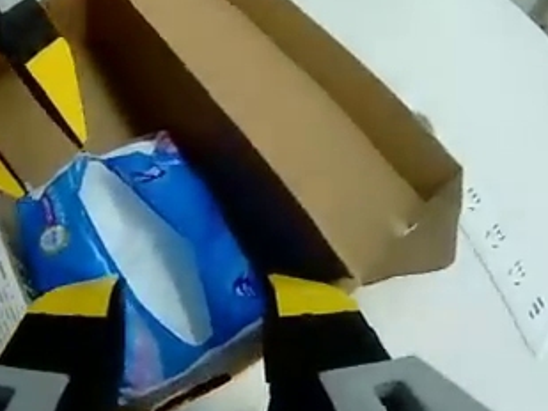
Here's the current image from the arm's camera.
I'd like the distance from the camera to the spot at (453, 254).
a: 13.4 cm
b: 29.5 cm
c: 6.1 cm
d: 2.8 cm
a: 13.4 cm
What's the depth to the spot at (360, 192)?
a: 20.5 cm
b: 13.0 cm
a: 20.5 cm
From where this photo was taken, how far away is the spot at (192, 286)?
a: 30.4 cm
b: 16.6 cm
b: 16.6 cm
